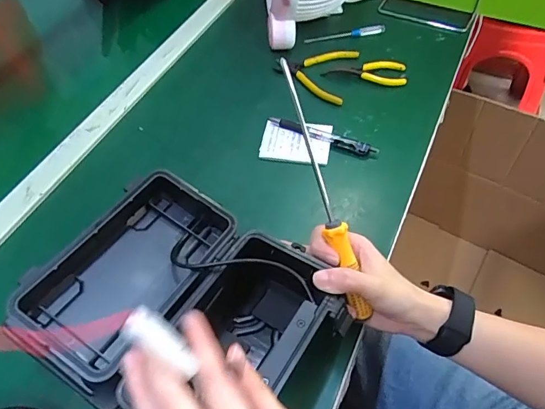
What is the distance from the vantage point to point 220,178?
54.1cm

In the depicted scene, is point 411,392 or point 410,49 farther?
point 410,49

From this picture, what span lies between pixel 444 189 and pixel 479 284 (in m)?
0.269

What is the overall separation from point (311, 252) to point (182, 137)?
0.279 meters

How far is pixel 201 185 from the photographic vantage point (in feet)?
1.759

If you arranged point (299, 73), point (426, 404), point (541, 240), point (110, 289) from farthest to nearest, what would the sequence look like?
point (541, 240) > point (299, 73) > point (426, 404) > point (110, 289)

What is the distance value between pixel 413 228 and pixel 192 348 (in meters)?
1.032

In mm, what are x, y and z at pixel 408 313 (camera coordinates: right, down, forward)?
(118, 95, 381)

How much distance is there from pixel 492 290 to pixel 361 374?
737 millimetres

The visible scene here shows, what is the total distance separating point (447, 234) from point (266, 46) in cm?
78.9

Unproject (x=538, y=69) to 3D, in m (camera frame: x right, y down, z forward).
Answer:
(0.718, -0.364, 1.175)

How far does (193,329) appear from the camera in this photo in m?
0.271

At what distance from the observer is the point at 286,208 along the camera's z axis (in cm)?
51.7

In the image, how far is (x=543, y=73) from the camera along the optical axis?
3.918 ft

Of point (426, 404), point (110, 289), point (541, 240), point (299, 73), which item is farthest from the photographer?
point (541, 240)

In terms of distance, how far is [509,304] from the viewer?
1124mm

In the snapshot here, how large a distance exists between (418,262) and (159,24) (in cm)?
85.7

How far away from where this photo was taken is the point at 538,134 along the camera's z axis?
0.868 m

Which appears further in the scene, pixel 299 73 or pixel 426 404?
pixel 299 73

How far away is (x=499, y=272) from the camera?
3.752 feet

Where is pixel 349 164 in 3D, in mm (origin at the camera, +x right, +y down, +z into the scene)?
(95, -49, 543)

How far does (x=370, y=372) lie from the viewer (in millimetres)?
558

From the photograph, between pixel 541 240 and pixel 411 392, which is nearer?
pixel 411 392
